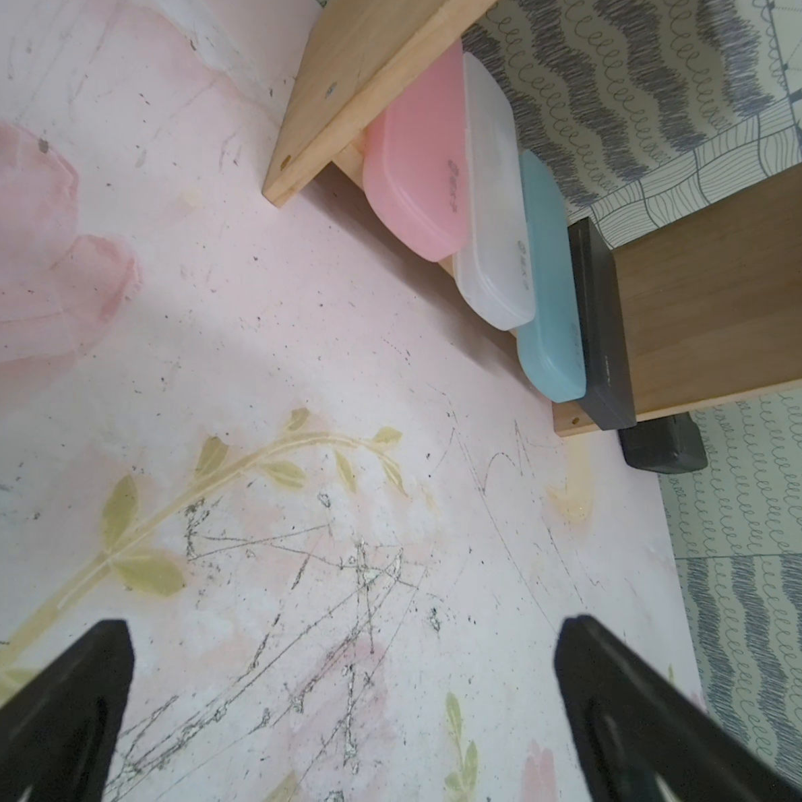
> Looking at the picture, would you say the pink case at (414, 163) is left or right of the light blue case at (552, 365)?
A) right B) left
B) left
> Which vertical direction in the image is the light blue case at (552, 365) from the pink case at (414, 163)? Choose up or down.
A) up B) down
B) down
